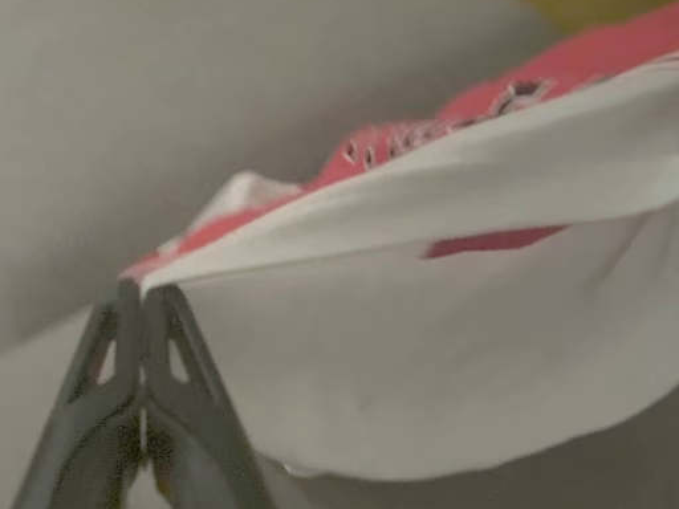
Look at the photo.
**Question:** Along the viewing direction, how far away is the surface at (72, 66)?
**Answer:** From the viewpoint of this photo, the surface at (72, 66) is 641 millimeters away.

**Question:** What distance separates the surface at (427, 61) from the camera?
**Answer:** Along the camera's viewing axis, the surface at (427, 61) is 565 millimeters out.

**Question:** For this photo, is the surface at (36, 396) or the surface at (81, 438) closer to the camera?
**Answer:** From the camera's viewpoint, the closer of the surface at (36, 396) and the surface at (81, 438) is the surface at (81, 438).

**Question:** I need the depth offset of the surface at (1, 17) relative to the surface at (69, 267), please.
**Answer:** Along the depth axis, the surface at (1, 17) lies beyond the surface at (69, 267) by 470 millimeters.

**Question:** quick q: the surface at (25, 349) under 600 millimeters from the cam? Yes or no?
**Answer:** yes

